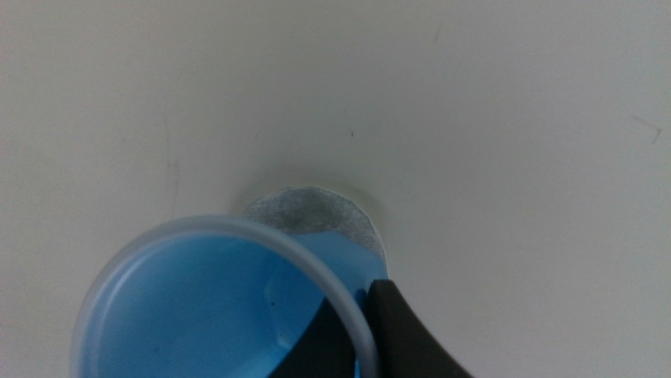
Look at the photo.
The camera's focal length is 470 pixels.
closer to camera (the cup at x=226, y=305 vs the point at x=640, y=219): cup at x=226, y=305
